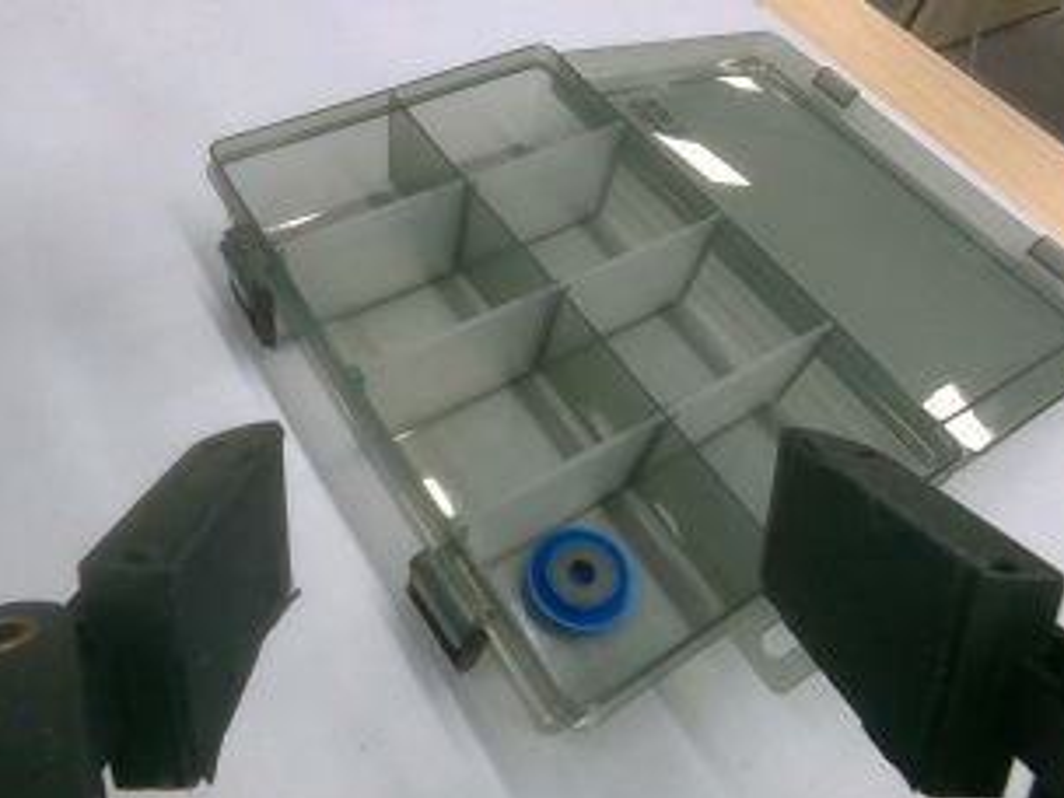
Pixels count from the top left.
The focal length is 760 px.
Q1. Can you tell whether the blue disc is broader than 5 centimeters?
A1. no

